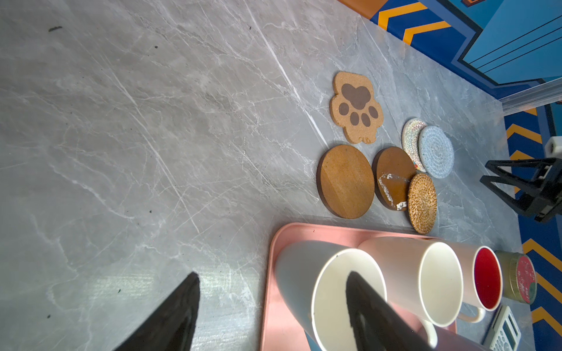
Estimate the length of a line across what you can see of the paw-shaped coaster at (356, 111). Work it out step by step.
Physical size ≈ 12.7 cm
Edges: (340, 71), (368, 143)
Apparent size = √((368 − 340)² + (143 − 71)²) = 77 px
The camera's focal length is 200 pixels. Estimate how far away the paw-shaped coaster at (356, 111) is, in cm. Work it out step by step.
Distance = focal length × physical size ÷ apparent size = 200 × 12.7 ÷ 77 = 33.0 cm
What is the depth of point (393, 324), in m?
0.063
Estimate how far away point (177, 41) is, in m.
0.245
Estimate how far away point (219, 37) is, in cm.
26.7
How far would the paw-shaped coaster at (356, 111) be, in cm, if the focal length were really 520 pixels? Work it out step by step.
Distance = focal length × physical size ÷ apparent size = 520 × 12.7 ÷ 77 = 85.8 cm
